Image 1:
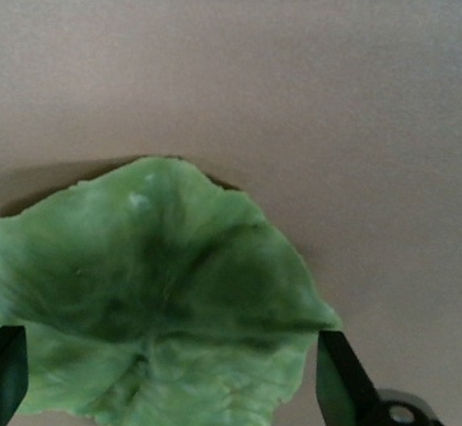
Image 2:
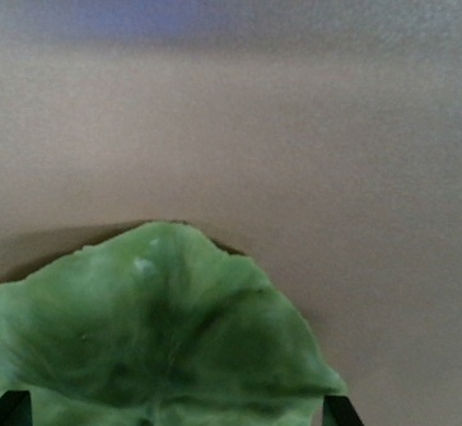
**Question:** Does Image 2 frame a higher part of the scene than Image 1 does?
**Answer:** yes

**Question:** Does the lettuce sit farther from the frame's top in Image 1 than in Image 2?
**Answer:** no

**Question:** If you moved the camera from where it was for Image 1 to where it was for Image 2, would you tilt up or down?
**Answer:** up

